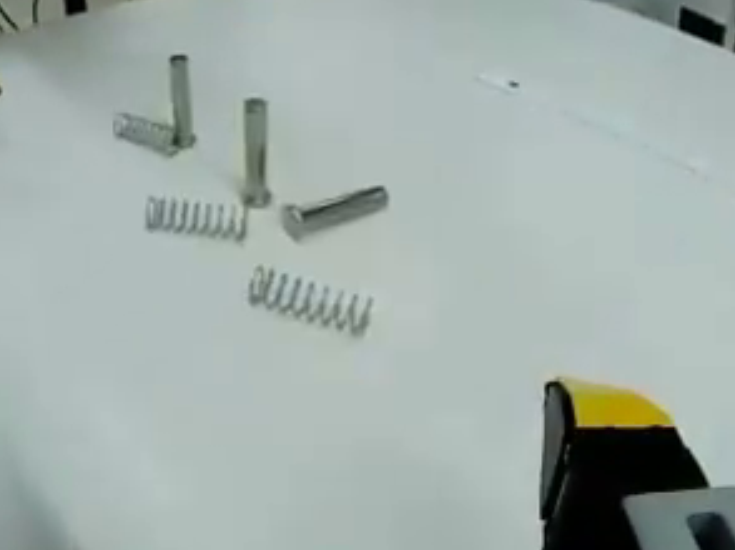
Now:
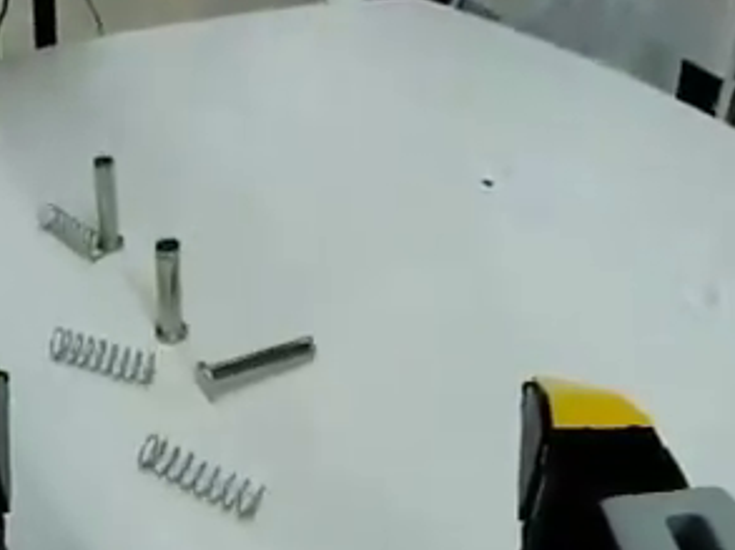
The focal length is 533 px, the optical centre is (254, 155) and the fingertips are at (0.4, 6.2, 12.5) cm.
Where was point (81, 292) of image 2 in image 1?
[165, 176]
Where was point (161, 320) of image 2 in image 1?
[248, 188]
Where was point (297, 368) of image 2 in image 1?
[373, 213]
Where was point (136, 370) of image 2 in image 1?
[231, 225]
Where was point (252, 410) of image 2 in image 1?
[342, 246]
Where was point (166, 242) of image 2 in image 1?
[254, 101]
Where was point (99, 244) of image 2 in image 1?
[174, 141]
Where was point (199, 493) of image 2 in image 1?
[311, 314]
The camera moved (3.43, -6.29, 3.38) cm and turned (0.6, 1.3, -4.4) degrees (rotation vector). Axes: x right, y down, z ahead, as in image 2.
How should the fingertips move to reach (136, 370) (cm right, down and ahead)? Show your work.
Same point in image 1: (231, 225)
Lens distortion: too large to triangulate
Depth: about 23.2 cm
Right of the camera: about -5.5 cm
Down from the camera: about 10.1 cm
Offset = (right, down, depth) - fingertips = (-5.5, 10.1, 23.2) - (0.4, 6.2, 12.5) = (-5.9, 3.9, 10.7) cm
Between the fingers? no
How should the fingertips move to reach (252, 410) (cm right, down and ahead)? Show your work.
Same point in image 1: (342, 246)
Lens distortion: too large to triangulate
Depth: about 21.9 cm
Right of the camera: about -0.1 cm
Down from the camera: about 11.4 cm
Offset = (right, down, depth) - fingertips = (-0.1, 11.4, 21.9) - (0.4, 6.2, 12.5) = (-0.5, 5.2, 9.4) cm
Between the fingers? no
